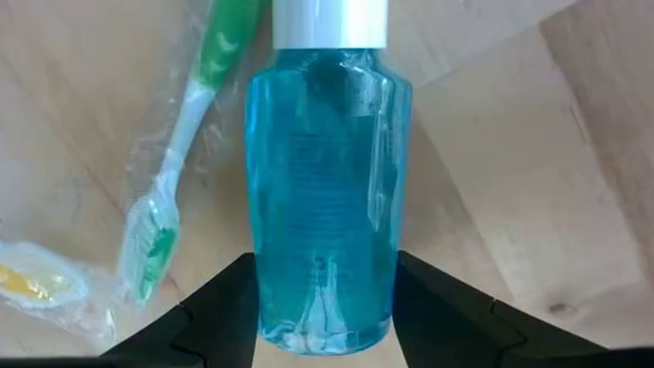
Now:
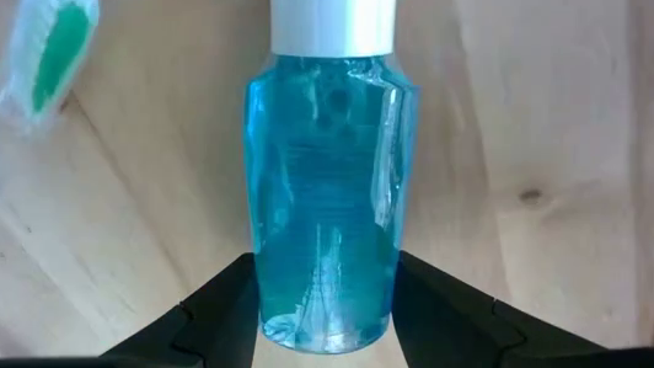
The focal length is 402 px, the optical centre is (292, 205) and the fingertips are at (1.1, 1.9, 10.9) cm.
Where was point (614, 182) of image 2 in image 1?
[634, 290]
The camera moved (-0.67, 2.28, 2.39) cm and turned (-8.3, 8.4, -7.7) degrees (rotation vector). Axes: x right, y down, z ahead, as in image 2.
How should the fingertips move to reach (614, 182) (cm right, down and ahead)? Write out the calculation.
Match in image 1: (634, 290)
Lens distortion: small
Without the rotation = (634, 290) rotated by (8.3, -8.4, 7.7) degrees = (528, 261)
Disparity in x = 528 - 614 = -86 px
Pixels from centre = 528 - 292 = 236 px
Depth = (focal length × move right - pixels from centre × move ahead) / disparity = (402 × (-0.67) - 236 × 2.39) / (-86) = (-269.34 - 564.04) / (-86) = -833.38 / (-86) = 9.7 cm
Right of the camera = (x - centre x) × depth / focal length = (614 - 292) × 9.7 / 402 = 7.8 cm
Down from the camera = (y - centre y) × depth / focal length = (182 - 205) × 9.7 / 402 = -0.6 cm
From the fingertips = (right, down, depth) - fingertips = (7.8, -0.6, 9.7) - (1.1, 1.9, 10.9) = (6.7, -2.5, -1.2) cm
Between the fingers? no
